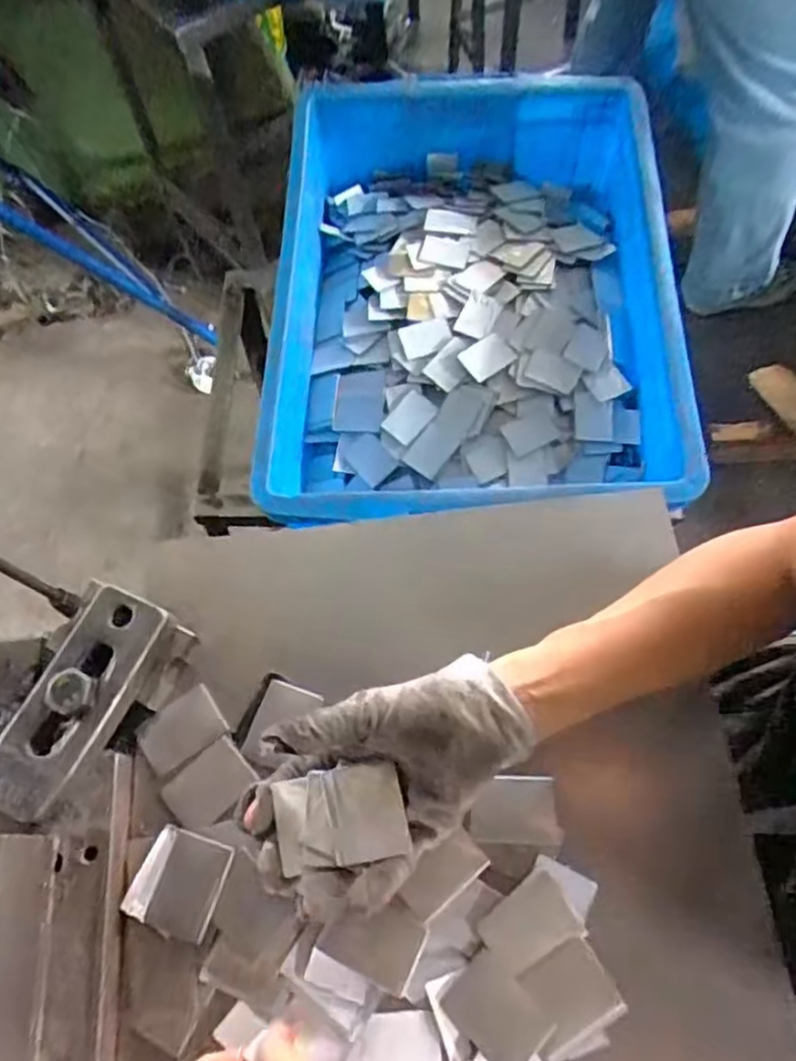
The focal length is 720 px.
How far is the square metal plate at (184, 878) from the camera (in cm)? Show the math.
Opposite edges: (199, 834), (157, 932)
Actual size ≈ 5.9 cm
Apparent size = √((199 − 157)² + (932 − 834)²) = 107 px
Depth = focal length × actual size ÷ apparent size = 720 × 5.9 ÷ 107 = 39.7 cm
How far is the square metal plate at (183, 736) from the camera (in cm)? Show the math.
Opposite edges: (144, 757), (217, 705)
Actual size ≈ 5.4 cm
Apparent size = √((217 − 144)² + (757 − 705)²) = 90 px
Depth = focal length × actual size ÷ apparent size = 720 × 5.4 ÷ 90 = 43.2 cm
